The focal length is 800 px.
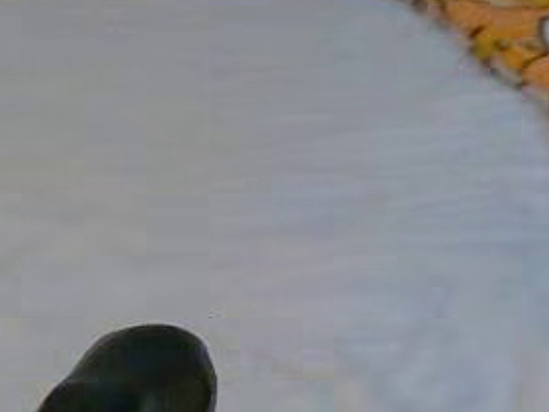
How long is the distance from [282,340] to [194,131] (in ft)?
0.86

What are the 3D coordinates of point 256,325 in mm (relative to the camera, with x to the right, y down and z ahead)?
(-8, 59, 386)

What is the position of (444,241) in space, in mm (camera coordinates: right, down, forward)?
(97, 20, 447)

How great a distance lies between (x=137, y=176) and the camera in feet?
1.78

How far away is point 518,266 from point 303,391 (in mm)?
151

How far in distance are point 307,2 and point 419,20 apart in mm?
134

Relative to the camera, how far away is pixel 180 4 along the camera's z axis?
35.14 inches

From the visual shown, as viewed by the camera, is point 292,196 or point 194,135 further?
point 194,135

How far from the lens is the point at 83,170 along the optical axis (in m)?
0.55

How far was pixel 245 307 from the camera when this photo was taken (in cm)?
40.1

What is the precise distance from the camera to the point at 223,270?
17.06 inches

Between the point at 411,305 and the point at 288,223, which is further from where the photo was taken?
the point at 288,223

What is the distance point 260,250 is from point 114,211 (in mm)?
106

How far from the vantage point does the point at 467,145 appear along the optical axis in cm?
55.3

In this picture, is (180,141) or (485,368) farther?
(180,141)

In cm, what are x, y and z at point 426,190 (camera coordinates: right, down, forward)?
(9.7, -0.9, 50.0)

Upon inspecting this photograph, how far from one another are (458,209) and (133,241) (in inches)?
7.60

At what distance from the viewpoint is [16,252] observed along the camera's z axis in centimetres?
46.2

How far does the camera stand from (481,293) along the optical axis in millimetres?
399

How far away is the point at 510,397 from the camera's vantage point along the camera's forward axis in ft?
1.08

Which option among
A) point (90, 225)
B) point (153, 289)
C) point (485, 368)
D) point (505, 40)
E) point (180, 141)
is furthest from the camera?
point (505, 40)

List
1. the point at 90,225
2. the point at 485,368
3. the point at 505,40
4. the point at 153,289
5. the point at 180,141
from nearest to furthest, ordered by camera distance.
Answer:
the point at 485,368
the point at 153,289
the point at 90,225
the point at 180,141
the point at 505,40

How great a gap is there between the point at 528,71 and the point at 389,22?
203 mm
